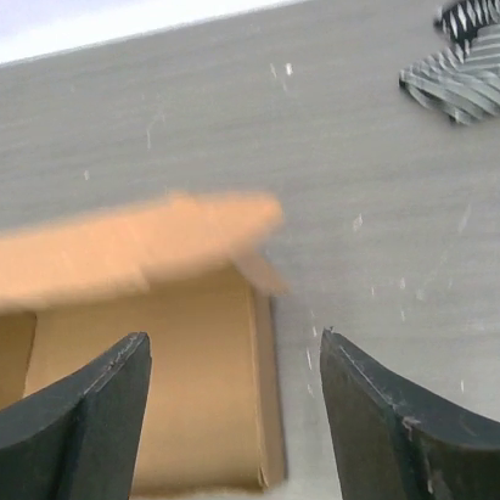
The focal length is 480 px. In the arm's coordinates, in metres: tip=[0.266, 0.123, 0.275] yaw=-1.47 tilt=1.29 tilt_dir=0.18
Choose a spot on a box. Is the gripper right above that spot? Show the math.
Box: at (169, 268)
Going straight down, the gripper lands at: (323, 430)
Gap right in the picture ≈ -0.031 m
Gap up in the picture ≈ 0.036 m
Picture right, in the arm's axes = (cos(yaw), sin(yaw)) = (cos(-1.47), sin(-1.47)) = (0.101, -0.995)
Picture up, in the arm's axes = (-sin(yaw), cos(yaw)) = (0.995, 0.101)
Move = gap right × picture right + gap up × picture up = -0.031 × (0.101, -0.995) + 0.036 × (0.995, 0.101) = (0.033, 0.034) m
Target = tip + move = (0.266, 0.123) + (0.033, 0.034) = (0.299, 0.157) m
Length of the move = √(0.033² + 0.034²) = 0.047 m
Lined up (within 0.02 m)? 0.047 ≥ 0.02, so no
